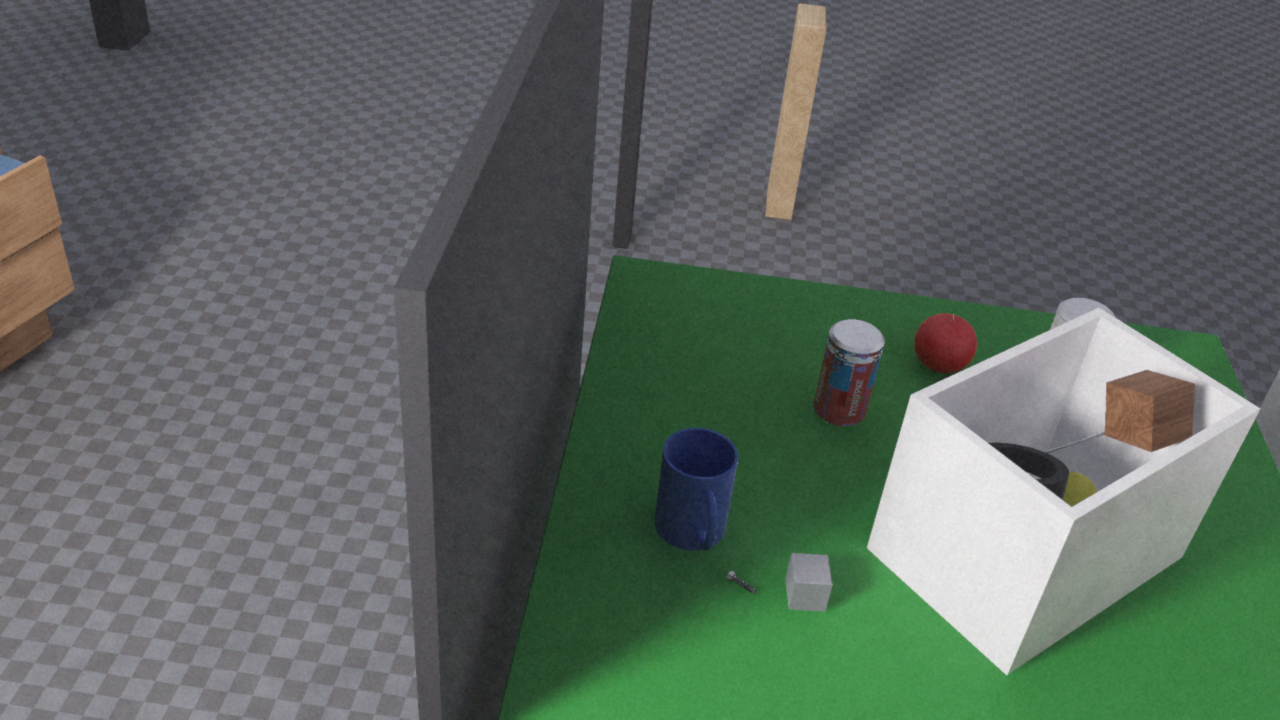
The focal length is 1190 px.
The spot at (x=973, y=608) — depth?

1.20m

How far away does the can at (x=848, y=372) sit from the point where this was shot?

1.41m

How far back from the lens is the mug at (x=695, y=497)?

1.24m

